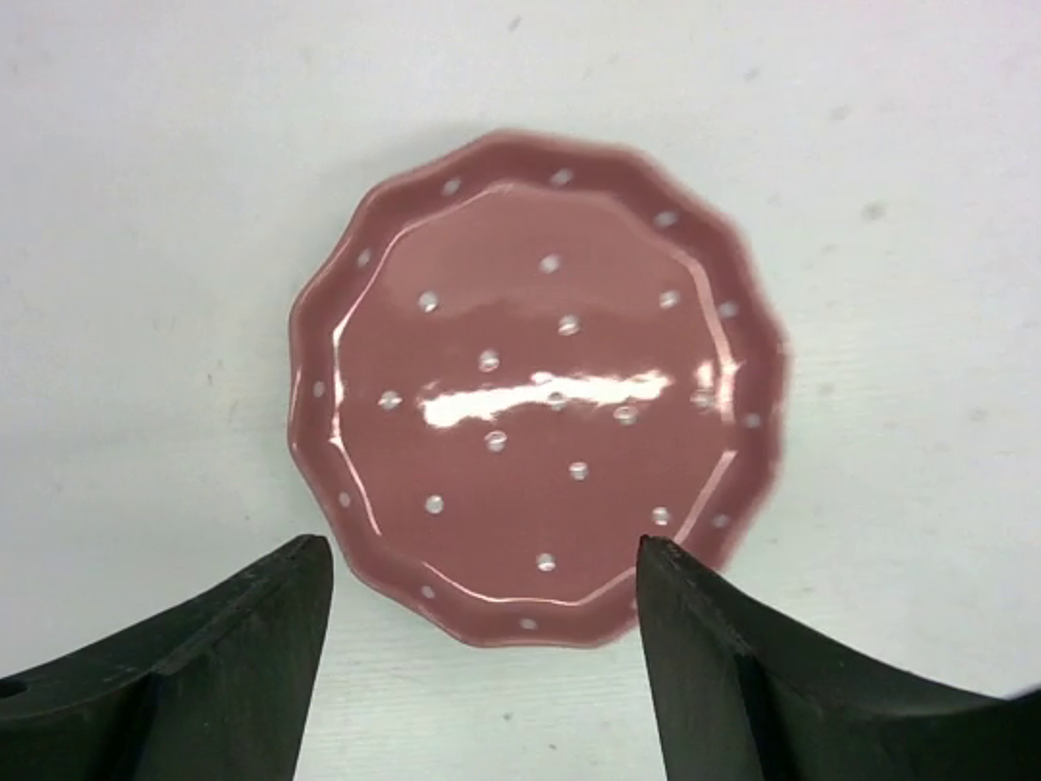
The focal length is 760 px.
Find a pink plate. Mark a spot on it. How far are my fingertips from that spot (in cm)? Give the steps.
Where the fingertips would meet: pixel (480, 552), depth: about 14.9 cm
Pink plate: pixel (536, 342), depth: about 29.3 cm
Forward = object depth - fingertip depth = 29.3 - 14.9 = 14.4 cm
Right of the fingertips: about 1.6 cm
Down from the fingertips: about -6.6 cm
Straight-line distance = sqrt(forward^2 + right^2 + down^2) = sqrt(14.4^2 + 1.6^2 + (-6.6)^2) = 15.9 cm
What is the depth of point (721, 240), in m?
0.29
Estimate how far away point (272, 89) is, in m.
0.30
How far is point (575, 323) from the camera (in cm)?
29.5
